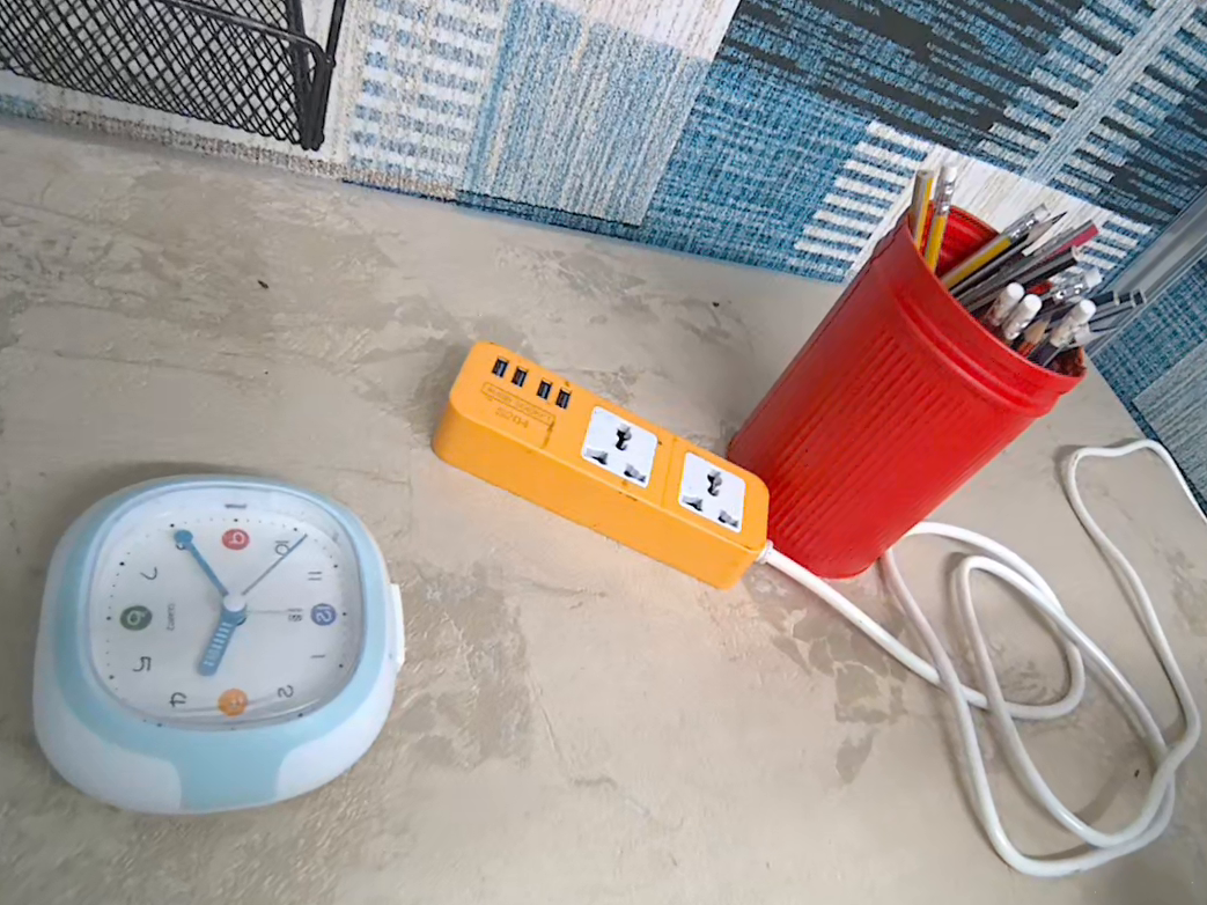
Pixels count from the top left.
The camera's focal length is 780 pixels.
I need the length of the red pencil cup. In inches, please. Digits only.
5.8
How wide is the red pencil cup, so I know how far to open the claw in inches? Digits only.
3.8
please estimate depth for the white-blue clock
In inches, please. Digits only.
9.1
